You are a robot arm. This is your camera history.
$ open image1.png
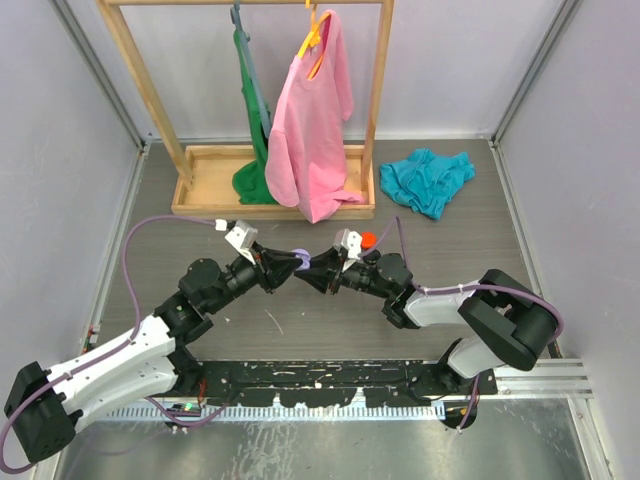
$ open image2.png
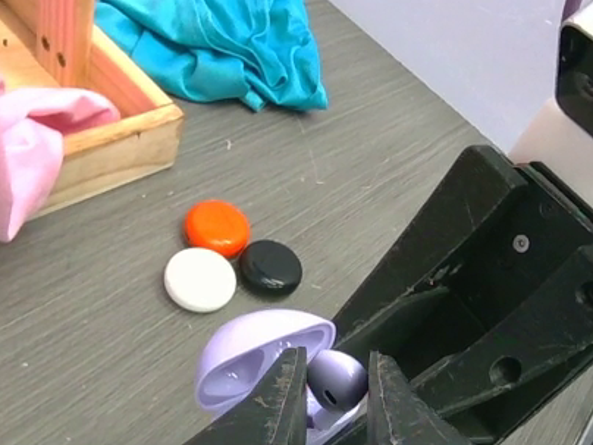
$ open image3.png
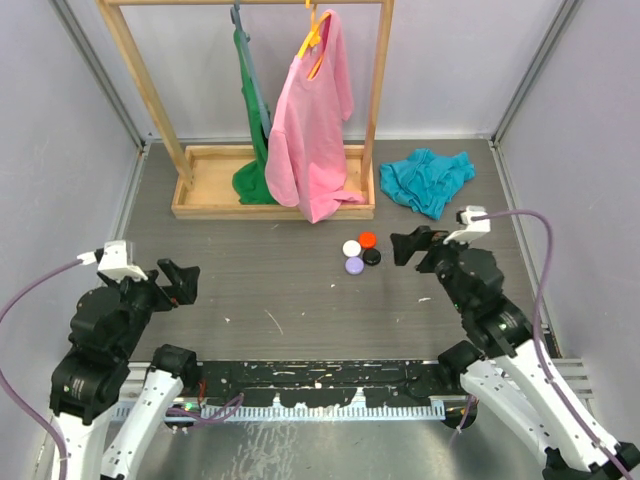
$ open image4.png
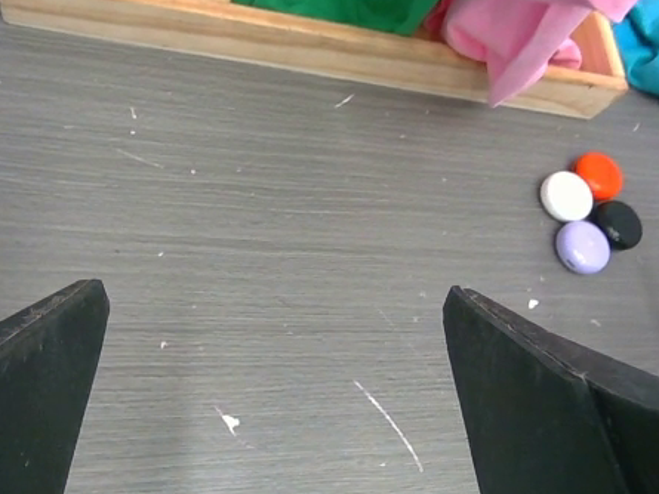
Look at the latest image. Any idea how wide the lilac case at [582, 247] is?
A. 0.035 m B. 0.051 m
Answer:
B
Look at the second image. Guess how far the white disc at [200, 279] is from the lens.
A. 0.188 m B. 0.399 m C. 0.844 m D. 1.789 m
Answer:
B
